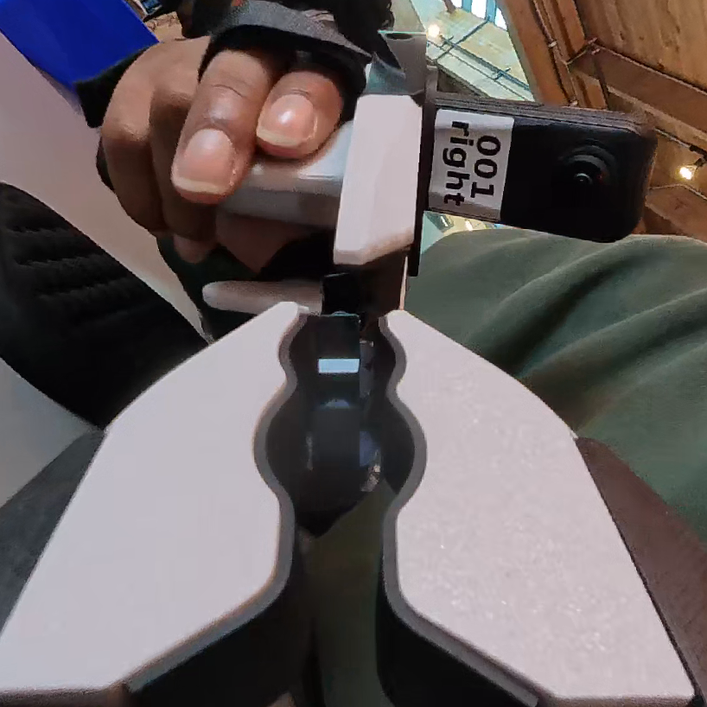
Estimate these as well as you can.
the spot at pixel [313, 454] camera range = 126 mm
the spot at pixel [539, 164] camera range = 257 mm
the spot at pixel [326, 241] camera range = 223 mm
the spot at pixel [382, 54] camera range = 196 mm
